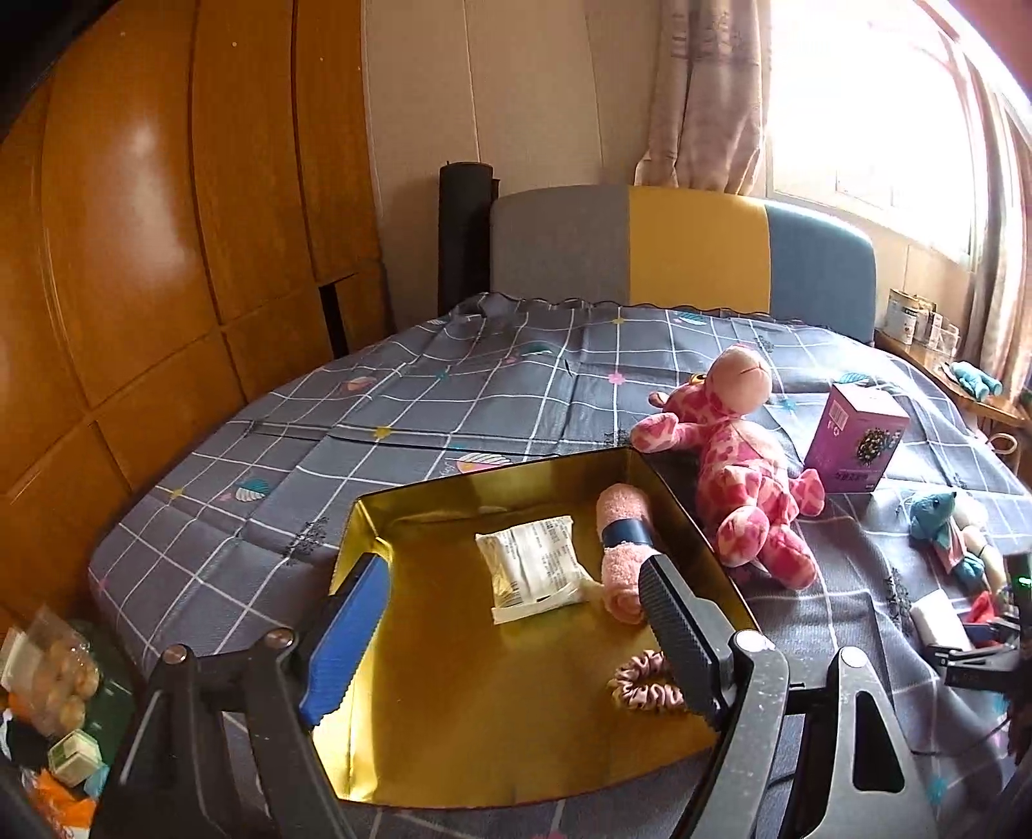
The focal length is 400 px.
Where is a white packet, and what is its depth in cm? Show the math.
Pixel: (536, 568)
Edges: (491, 579), (577, 558)
Span in pixels = sqrt((577 - 491)^2 + (579 - 558)^2) = 89 px
True span: about 6.9 cm
Depth = focal length * true span / span in pixels = 400 * 6.9 / 89 = 31.0 cm
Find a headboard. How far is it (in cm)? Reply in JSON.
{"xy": [678, 246], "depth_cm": 84.0}
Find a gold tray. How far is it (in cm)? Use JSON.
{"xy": [413, 517], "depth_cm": 38.1}
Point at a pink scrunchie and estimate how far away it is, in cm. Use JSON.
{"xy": [645, 688], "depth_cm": 21.0}
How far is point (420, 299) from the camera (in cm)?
137.5
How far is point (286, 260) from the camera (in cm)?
86.0
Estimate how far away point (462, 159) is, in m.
1.05
